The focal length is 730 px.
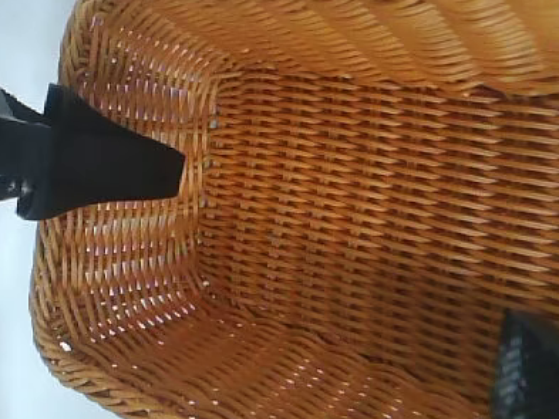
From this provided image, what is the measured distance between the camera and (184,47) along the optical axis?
1.119 ft

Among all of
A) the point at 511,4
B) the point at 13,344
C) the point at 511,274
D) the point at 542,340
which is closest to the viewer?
the point at 542,340

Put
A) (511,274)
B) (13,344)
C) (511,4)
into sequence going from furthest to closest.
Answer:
(13,344), (511,274), (511,4)

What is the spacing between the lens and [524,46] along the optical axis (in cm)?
24.6

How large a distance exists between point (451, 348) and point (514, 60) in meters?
0.113

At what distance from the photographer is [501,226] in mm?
282

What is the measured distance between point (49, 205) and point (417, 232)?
149mm

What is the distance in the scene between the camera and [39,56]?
0.473m

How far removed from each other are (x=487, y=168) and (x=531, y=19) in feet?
0.244

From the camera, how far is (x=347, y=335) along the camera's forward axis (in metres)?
0.321

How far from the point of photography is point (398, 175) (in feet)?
1.006

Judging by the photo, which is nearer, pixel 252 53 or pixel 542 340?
pixel 542 340

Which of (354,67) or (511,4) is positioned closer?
(511,4)

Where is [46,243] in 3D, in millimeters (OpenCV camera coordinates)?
(-110, 16, 338)

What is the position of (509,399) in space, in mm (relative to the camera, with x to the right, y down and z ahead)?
(36, 30, 119)

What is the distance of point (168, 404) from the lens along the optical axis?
0.293m

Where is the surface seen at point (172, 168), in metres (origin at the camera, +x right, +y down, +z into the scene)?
(-0.049, -0.019, 0.329)

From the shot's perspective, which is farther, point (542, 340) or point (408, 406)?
point (408, 406)

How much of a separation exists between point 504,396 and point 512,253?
16.5 centimetres

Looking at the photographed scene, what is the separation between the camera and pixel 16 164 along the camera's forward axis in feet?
0.888

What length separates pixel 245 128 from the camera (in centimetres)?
35.2

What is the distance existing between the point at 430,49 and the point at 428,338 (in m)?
0.115

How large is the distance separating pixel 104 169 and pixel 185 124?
74 millimetres
